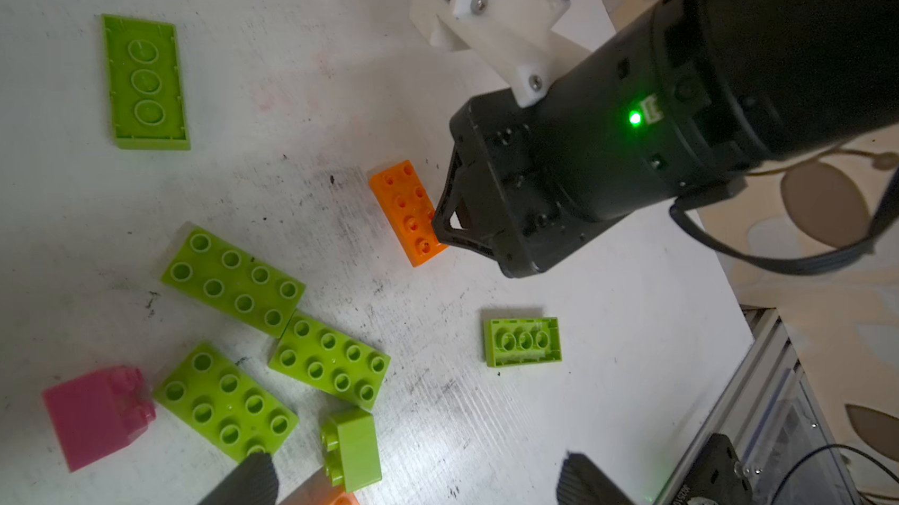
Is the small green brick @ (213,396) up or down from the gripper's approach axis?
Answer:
Down
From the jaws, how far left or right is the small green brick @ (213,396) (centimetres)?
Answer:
Left by 10.0 cm
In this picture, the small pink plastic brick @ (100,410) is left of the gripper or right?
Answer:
Left
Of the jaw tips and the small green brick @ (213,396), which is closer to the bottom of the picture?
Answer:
The jaw tips
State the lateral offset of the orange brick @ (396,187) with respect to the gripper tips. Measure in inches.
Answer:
Left by 0.5 in
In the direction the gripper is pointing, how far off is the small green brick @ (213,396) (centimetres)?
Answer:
6.6 cm
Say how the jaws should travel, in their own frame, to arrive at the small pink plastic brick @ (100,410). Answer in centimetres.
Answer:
Left by 12.5 cm, down by 2.1 cm, forward by 3.9 cm
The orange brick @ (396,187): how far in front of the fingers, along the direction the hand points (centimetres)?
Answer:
16.9 cm
